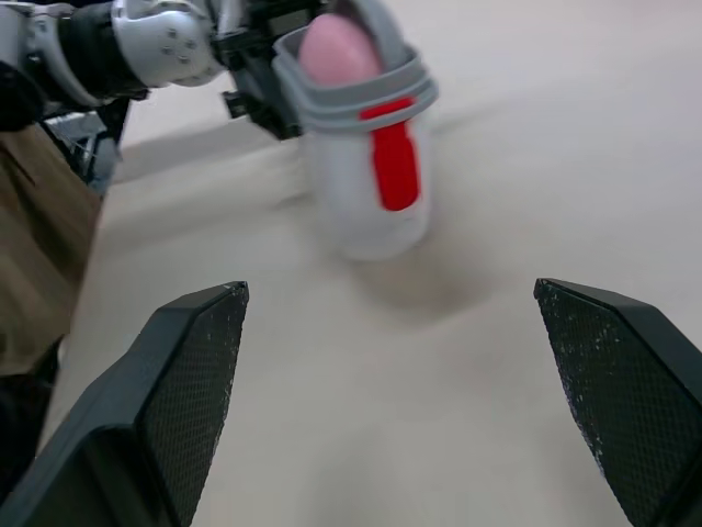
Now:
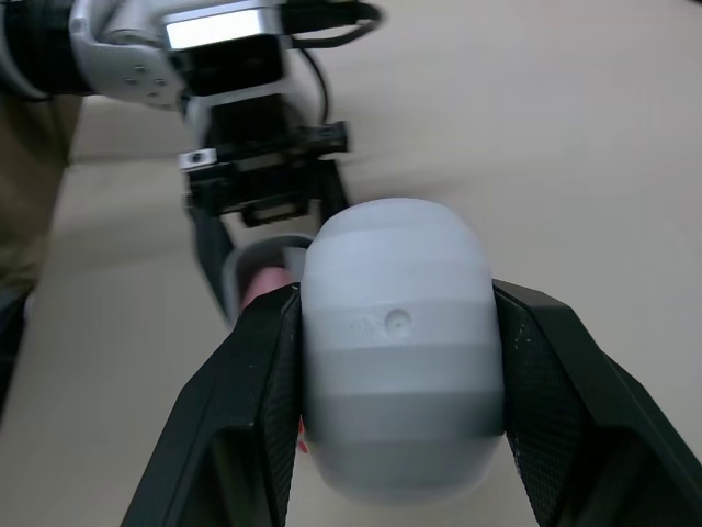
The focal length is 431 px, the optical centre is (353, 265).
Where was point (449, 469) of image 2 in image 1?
moved
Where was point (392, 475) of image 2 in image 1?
moved
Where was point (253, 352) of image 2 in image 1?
on the gripper
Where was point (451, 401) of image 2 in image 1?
moved
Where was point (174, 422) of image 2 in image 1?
on the gripper
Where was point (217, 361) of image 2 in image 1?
on the gripper
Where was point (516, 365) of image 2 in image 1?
on the gripper
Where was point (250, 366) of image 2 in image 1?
on the gripper
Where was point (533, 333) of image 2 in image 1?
on the gripper
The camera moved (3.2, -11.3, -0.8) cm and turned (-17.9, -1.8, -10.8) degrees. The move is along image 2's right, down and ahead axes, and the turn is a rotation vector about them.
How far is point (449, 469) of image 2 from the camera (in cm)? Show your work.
Match in image 1: it moved, so can't triangulate
Depth by eye ≈ 7.6 cm
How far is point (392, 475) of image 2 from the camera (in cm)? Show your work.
Match in image 1: it moved, so can't triangulate
Depth by eye ≈ 7.6 cm
